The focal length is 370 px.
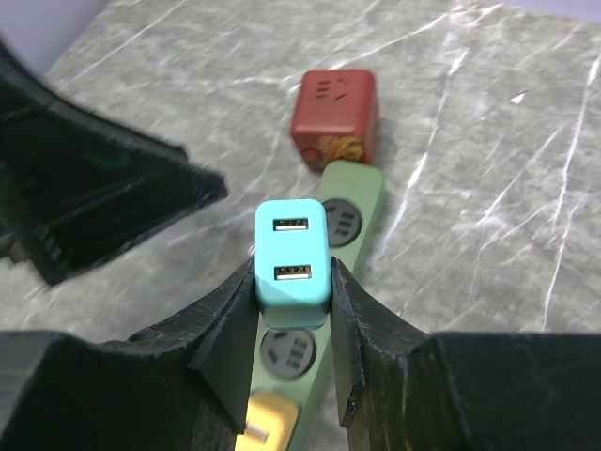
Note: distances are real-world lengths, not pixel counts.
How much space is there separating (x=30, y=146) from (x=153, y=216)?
2.05 inches

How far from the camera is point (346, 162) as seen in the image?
0.273m

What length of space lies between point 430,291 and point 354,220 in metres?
0.072

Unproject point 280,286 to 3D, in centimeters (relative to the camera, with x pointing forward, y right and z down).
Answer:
(11.3, -0.8, 1.9)

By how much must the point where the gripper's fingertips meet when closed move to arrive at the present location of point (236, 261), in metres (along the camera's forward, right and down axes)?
(0.148, -0.052, 0.012)

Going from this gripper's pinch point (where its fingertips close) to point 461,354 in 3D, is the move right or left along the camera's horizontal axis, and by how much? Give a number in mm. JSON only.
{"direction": "right", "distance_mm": 19}

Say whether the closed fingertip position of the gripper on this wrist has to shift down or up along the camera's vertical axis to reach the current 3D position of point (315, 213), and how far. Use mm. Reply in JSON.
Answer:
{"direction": "up", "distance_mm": 22}

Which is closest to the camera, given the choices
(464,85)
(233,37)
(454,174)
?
(454,174)

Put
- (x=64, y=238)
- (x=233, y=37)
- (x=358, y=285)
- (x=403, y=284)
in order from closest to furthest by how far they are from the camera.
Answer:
(x=358, y=285) → (x=64, y=238) → (x=403, y=284) → (x=233, y=37)

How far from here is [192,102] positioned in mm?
374

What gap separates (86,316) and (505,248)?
33.6 centimetres

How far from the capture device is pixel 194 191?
17.6 cm

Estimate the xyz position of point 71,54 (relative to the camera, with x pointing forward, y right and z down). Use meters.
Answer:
(0.458, -0.296, -0.212)

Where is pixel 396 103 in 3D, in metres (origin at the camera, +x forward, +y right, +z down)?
(0.315, 0.076, -0.102)

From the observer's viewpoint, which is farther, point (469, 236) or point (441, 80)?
point (441, 80)

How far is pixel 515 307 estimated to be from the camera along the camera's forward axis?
237mm

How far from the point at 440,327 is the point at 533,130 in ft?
0.544

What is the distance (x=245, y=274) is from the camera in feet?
0.404

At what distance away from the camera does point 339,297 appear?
0.111 meters

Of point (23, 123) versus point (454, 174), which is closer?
point (23, 123)

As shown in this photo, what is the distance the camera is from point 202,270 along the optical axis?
30.2 centimetres

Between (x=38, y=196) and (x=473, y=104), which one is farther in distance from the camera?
(x=473, y=104)

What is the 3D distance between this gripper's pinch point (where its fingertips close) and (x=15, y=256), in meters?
0.115

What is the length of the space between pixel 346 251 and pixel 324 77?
5.05 inches

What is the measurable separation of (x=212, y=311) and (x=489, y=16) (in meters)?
0.363

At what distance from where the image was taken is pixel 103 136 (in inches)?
5.67

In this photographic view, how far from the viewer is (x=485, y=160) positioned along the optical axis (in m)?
0.278
